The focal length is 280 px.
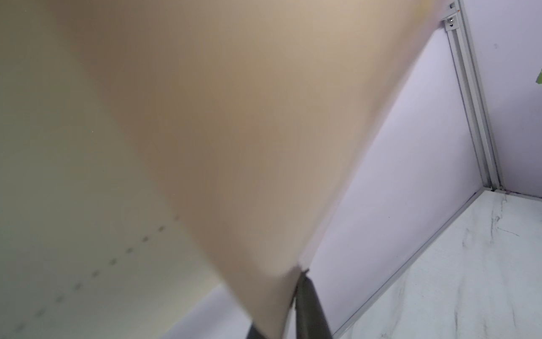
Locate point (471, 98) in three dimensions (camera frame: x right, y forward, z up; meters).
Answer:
(0.435, 0.566, 0.143)

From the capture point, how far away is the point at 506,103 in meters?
0.529

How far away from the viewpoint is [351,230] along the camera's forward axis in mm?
503

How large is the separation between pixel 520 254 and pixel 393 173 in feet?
0.750

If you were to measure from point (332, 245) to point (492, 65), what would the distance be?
464mm

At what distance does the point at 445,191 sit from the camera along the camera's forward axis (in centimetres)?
59.2

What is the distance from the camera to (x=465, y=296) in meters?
0.441

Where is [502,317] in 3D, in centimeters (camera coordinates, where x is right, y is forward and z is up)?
(32.2, 39.4, -19.0)

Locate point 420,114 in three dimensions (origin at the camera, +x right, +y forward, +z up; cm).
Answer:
(30.0, 53.6, 10.4)

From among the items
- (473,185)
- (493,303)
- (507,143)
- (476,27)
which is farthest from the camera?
(473,185)

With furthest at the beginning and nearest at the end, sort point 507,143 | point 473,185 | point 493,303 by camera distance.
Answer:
point 473,185 → point 507,143 → point 493,303

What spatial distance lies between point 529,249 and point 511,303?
0.112 metres

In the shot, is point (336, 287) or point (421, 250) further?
point (421, 250)

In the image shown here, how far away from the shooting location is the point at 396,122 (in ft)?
1.688

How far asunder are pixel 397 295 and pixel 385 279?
0.124 feet

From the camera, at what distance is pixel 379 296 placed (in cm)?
51.2

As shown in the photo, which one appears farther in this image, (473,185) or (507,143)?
(473,185)

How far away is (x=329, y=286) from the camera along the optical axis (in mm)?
496

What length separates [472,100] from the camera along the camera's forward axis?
56.7 centimetres

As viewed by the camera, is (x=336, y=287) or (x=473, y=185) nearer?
(x=336, y=287)

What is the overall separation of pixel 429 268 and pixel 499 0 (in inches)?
18.69

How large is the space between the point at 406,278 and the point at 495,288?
0.132m

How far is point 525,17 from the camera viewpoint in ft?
1.428
